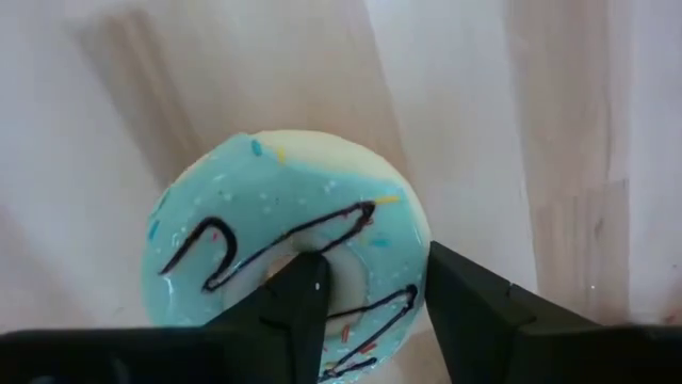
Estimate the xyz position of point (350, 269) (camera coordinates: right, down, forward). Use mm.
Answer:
(2, 20, 96)

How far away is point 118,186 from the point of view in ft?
0.38

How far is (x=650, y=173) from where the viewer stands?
0.14 metres

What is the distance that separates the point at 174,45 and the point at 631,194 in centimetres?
17.8

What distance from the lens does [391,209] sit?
0.09m

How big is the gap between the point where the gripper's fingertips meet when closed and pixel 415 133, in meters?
0.04

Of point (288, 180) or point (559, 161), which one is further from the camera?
point (559, 161)

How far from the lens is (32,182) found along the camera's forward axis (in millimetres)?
112

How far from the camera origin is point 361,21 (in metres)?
0.11

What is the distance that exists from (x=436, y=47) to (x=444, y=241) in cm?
7.2

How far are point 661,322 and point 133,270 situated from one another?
0.785ft

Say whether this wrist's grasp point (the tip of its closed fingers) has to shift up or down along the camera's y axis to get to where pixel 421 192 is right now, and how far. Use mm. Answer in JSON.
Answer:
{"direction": "up", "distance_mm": 20}

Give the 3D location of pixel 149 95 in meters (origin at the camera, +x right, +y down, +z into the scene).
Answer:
(-0.060, -0.031, 0.107)

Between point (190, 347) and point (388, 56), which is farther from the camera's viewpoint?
point (388, 56)

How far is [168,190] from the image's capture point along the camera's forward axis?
0.09 meters

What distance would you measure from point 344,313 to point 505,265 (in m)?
0.08

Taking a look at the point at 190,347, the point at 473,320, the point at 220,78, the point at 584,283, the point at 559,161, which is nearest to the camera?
the point at 190,347

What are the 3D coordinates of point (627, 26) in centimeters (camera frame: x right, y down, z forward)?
(9.6, -5.7, 11.5)

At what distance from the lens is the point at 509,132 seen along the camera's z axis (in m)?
0.12

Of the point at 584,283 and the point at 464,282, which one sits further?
the point at 584,283

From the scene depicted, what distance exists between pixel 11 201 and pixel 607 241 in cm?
22.7

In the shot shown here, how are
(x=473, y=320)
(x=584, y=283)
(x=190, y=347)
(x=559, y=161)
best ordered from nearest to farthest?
(x=190, y=347)
(x=473, y=320)
(x=559, y=161)
(x=584, y=283)

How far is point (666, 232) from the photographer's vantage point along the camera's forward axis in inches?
5.83

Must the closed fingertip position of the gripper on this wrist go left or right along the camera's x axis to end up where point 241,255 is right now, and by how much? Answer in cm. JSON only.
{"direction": "left", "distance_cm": 3.8}

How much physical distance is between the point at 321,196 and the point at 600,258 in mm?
136

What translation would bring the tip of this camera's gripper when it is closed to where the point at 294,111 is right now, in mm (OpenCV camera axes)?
(-26, -46, 4)

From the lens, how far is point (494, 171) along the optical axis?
12.9 cm
